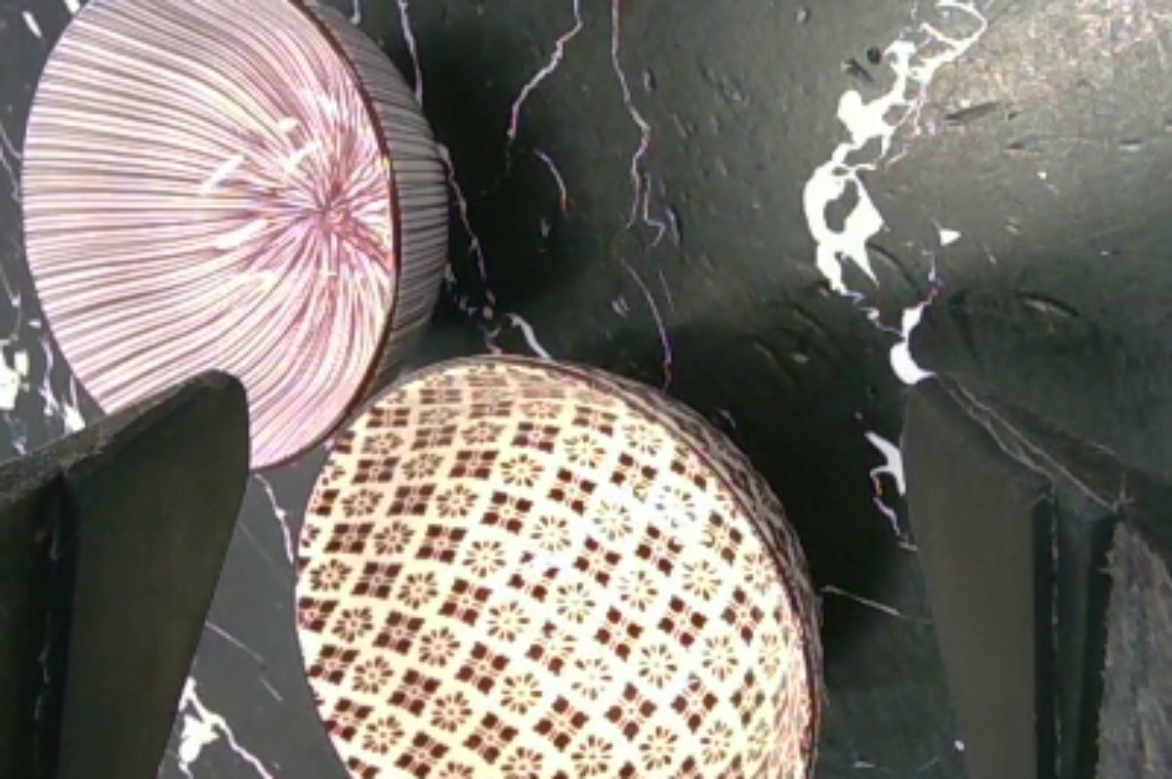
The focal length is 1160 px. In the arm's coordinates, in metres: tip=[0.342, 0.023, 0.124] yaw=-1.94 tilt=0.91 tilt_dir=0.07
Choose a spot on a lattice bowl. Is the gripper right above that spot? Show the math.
Lattice bowl: at (561, 607)
Going straight down, the gripper lands at: (835, 304)
Error right in the image ~ -0.062 m
Error up in the image ~ -0.075 m
Image right, in the arm's axes = (cos(yaw), sin(yaw)) = (cos(-1.94), sin(-1.94)) = (-0.361, -0.933)
Image up, in the arm's axes = (-sin(yaw), cos(yaw)) = (0.933, -0.361)
Move = error right * image right + error up * image up = -0.062 * (-0.361, -0.933) + (-0.075) * (0.933, -0.361) = (-0.048, 0.085) m
Target = tip + move = (0.342, 0.023) + (-0.048, 0.085) = (0.294, 0.108) m
Length of the move = sqrt((-0.048)**2 + 0.085**2) = 0.098 m
Lined up (within 0.02 m)? 0.098 >= 0.02, so no
